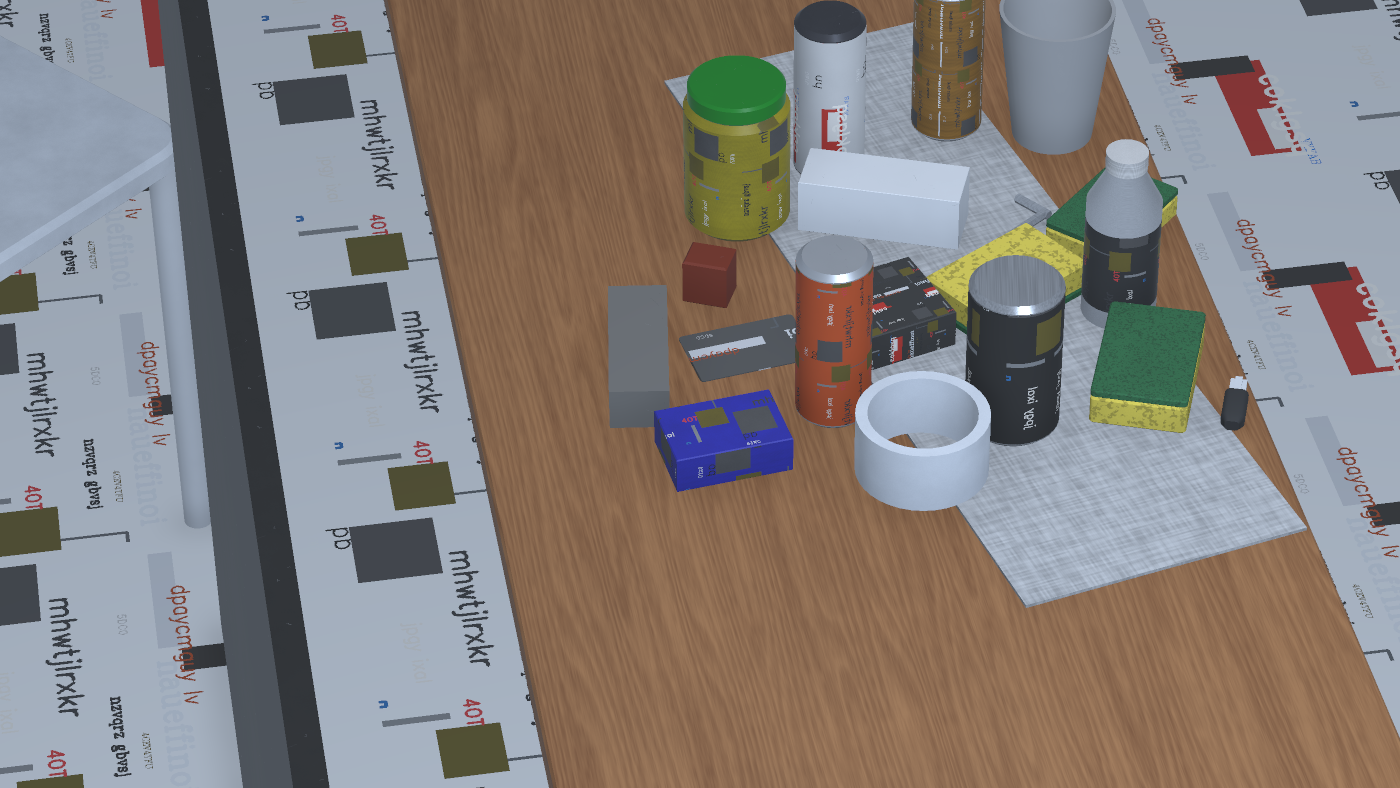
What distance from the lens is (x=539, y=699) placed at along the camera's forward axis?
2.949 m

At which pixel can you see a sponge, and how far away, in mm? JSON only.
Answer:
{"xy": [1147, 367], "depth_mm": 3161}

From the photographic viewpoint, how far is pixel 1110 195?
10.437 feet

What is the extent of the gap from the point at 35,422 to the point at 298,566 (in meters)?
0.362

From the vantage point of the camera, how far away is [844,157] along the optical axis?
3.335 metres

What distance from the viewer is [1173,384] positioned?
3.146 metres

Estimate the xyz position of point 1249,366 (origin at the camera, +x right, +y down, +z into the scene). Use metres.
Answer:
(0.564, -0.028, 4.657)

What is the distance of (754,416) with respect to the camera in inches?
123.18

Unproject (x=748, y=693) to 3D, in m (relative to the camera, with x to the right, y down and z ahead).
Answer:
(0.032, 0.195, 2.951)

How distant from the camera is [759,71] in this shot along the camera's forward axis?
10.794 ft

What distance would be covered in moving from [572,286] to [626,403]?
169mm

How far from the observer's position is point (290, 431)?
15.060 feet

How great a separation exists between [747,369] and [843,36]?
267 millimetres

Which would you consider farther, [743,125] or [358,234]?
[358,234]

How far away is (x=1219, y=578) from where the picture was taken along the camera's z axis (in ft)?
9.958

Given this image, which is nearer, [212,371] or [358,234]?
[212,371]

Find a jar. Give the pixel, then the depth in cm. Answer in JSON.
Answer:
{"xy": [736, 148], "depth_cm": 326.9}

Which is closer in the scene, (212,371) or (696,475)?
(696,475)

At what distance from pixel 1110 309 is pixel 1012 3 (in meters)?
0.298
